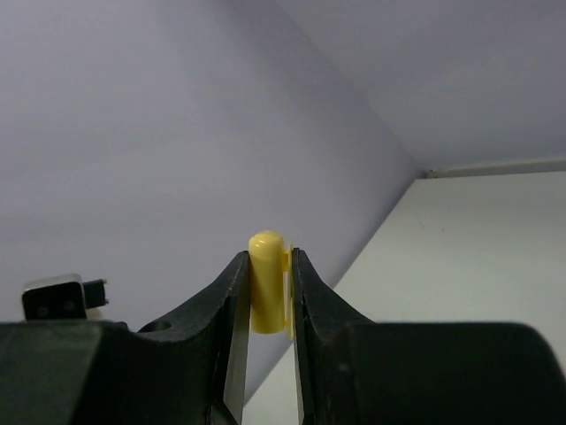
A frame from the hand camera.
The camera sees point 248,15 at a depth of 697 mm.
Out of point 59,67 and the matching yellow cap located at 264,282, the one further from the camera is point 59,67.
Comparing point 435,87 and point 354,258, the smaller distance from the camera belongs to point 435,87.
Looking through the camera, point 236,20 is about 690 mm away.
